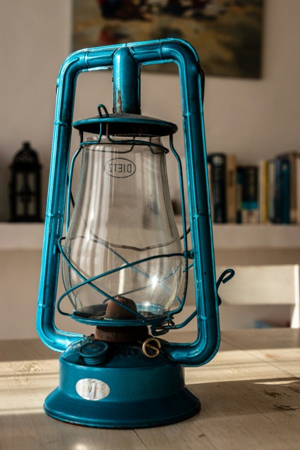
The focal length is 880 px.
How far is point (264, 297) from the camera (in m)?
1.657
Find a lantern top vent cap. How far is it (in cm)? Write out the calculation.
Location: (125, 125)
Edge pixels: (73, 123), (177, 128)
Apparent span = √((177 − 73)² + (128 − 123)²) = 104 px
Real span ≈ 9.8 cm
Depth = focal length × real span ÷ apparent span = 880 × 9.8 ÷ 104 = 82.9 cm
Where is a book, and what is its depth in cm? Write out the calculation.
Location: (218, 186)
Edge pixels: (217, 153), (220, 222)
Apparent span = √((220 − 217)² + (222 − 153)²) = 69 px
Real span ≈ 18.4 cm
Depth = focal length × real span ÷ apparent span = 880 × 18.4 ÷ 69 = 234.7 cm
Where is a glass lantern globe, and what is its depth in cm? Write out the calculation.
Location: (123, 230)
Edge pixels: (103, 315), (125, 136)
Apparent span = √((125 − 103)² + (315 − 136)²) = 180 px
Real span ≈ 17.2 cm
Depth = focal length × real span ÷ apparent span = 880 × 17.2 ÷ 180 = 84.1 cm
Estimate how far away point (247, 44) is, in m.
2.485
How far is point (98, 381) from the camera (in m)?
0.805
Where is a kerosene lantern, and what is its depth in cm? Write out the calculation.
Location: (127, 249)
Edge pixels: (124, 427), (130, 45)
Apparent span = √((130 − 124)² + (427 − 45)²) = 382 px
Real span ≈ 36.2 cm
Depth = focal length × real span ÷ apparent span = 880 × 36.2 ÷ 382 = 83.4 cm
